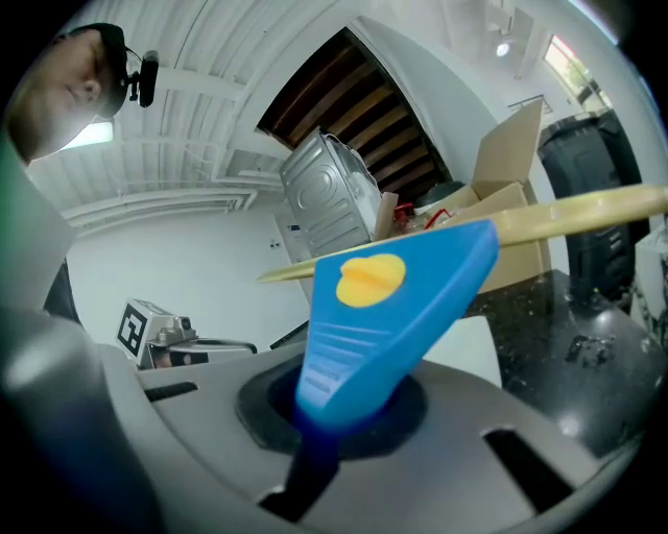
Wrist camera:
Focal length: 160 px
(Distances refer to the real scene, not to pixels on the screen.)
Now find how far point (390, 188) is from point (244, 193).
Approximately 2.08 metres

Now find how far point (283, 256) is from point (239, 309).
Approximately 1.14 metres

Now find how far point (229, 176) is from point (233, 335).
Approximately 2.05 metres

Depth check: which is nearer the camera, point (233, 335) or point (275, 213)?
Point (233, 335)

